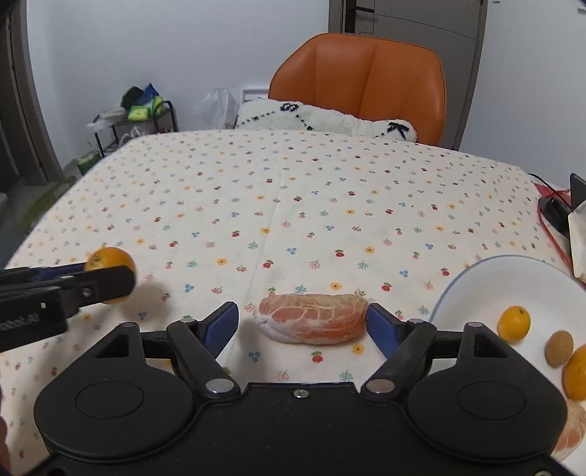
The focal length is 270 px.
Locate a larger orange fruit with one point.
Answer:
(577,372)

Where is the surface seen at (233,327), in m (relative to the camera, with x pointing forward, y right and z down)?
(0.123, -0.033, 0.041)

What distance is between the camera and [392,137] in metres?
0.531

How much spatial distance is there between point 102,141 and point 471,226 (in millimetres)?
2305

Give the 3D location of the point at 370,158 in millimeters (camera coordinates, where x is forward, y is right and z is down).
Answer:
(334, 90, -108)

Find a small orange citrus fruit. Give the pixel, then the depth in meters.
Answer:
[515, 323], 0.135 meters

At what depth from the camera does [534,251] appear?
8.49 inches

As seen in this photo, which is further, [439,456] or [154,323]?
[154,323]

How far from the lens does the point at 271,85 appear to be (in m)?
0.671

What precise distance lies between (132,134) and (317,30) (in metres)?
1.316

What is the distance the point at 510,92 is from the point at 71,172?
331.8 cm

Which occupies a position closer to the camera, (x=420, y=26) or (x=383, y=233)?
(x=383, y=233)

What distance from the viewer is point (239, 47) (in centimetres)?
125.7

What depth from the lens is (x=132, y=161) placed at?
34.2cm

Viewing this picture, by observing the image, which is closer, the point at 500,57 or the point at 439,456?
the point at 439,456

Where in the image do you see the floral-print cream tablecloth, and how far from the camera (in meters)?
(293, 205), 0.259 meters

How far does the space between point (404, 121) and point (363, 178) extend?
34.5 cm

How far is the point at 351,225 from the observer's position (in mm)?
238

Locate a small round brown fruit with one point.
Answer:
(559,348)

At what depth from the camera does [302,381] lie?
0.468 ft

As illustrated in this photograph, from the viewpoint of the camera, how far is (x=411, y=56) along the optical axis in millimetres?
512
